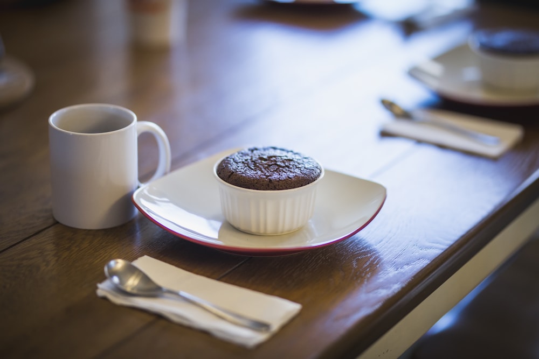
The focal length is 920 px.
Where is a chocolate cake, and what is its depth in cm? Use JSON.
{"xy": [268, 168], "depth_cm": 77.2}
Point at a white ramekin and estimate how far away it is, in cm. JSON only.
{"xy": [267, 206], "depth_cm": 75.3}
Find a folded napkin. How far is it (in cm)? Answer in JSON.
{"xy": [207, 293], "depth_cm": 70.9}
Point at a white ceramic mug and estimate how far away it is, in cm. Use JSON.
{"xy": [98, 163], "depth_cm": 77.4}
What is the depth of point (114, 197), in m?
0.79
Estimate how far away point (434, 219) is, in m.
0.84
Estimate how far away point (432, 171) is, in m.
0.94
